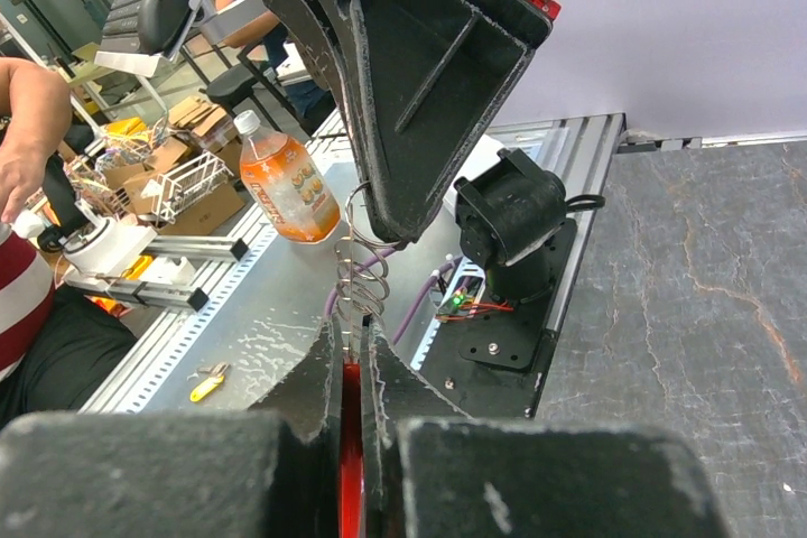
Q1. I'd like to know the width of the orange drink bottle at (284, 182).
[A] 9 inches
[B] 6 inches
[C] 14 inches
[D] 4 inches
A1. D

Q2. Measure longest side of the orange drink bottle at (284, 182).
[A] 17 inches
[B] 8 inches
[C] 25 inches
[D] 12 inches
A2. B

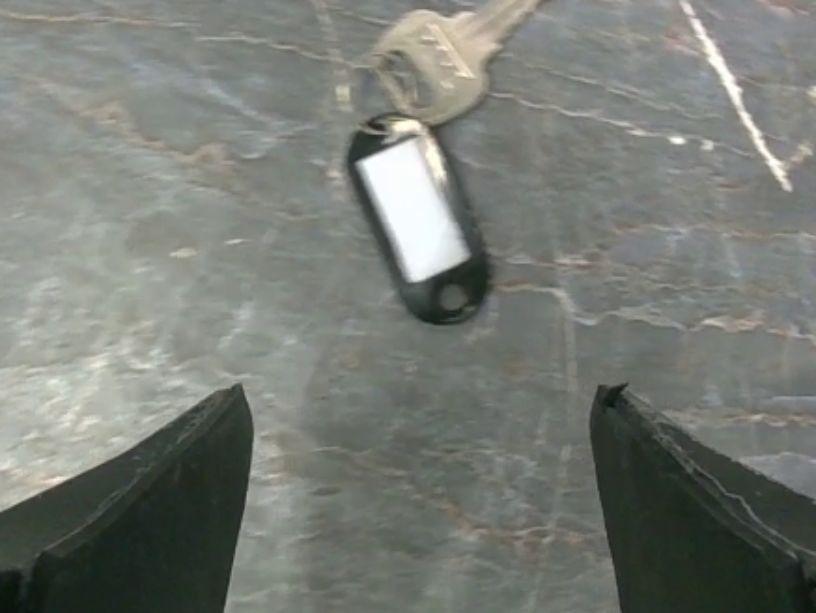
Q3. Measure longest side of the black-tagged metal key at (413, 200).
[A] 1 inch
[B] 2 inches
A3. B

